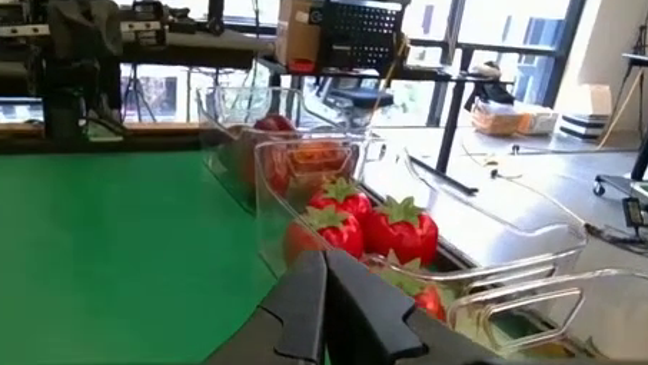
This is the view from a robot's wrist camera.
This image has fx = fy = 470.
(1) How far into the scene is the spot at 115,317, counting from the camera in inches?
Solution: about 13.4 inches
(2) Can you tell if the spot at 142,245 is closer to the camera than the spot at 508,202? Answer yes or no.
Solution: yes
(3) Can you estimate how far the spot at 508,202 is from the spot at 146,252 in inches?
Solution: about 125.6 inches
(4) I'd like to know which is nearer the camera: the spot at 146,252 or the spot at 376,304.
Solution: the spot at 376,304
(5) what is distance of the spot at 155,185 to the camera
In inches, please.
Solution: about 23.1 inches
